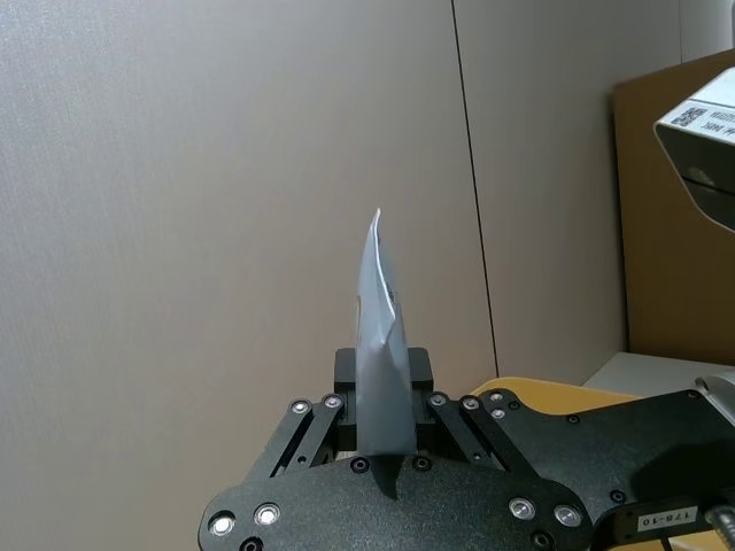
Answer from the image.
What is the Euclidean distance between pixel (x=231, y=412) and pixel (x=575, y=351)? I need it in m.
0.618

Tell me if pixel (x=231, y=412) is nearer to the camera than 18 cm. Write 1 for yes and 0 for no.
0

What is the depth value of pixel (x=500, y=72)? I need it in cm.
59.1

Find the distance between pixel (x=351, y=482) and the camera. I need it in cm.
12.7

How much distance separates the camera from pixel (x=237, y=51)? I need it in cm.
34.9

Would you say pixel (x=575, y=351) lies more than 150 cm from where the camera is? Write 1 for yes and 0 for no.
0

